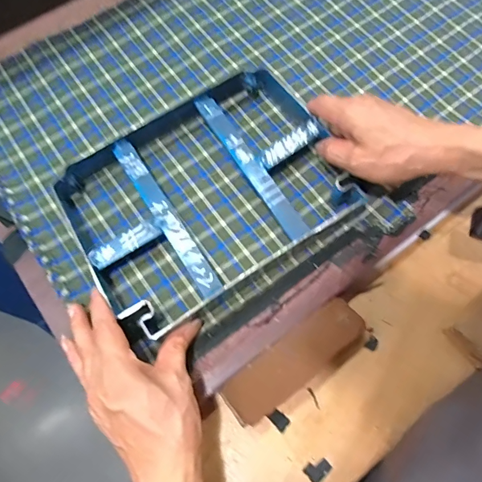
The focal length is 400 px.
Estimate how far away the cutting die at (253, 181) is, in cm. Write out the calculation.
Edge pixels: (91, 269), (320, 122)
Physical size: about 27.1 cm
Size in pixels = sqrt((320 - 91)^2 + (269 - 122)^2) = 272 px
Distance = focal length * physical size / size in pixels = 400 * 27.1 / 272 = 39.9 cm
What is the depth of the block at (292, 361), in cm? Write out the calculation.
Edge pixels: (233, 413), (360, 315)
Physical size: about 15.2 cm
Size in pixels = sqrt((360 - 233)^2 + (413 - 315)^2) = 160 px
Distance = focal length * physical size / size in pixels = 400 * 15.2 / 160 = 38.0 cm
